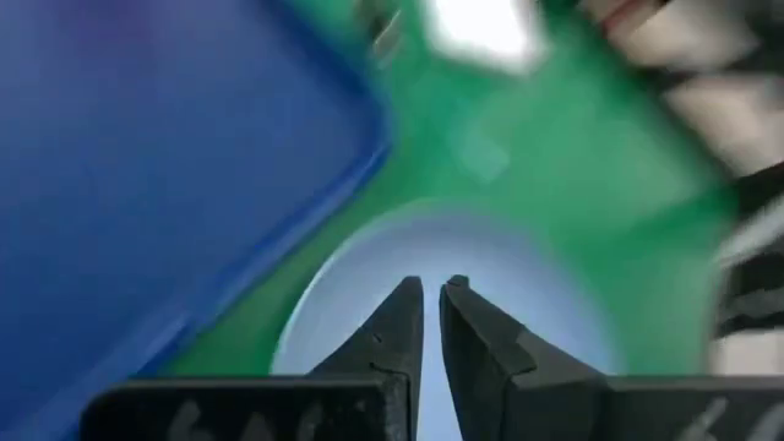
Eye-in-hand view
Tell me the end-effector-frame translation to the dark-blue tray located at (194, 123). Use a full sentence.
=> The gripper should go 14.0 cm to the left, 3.1 cm up and 16.3 cm forward.
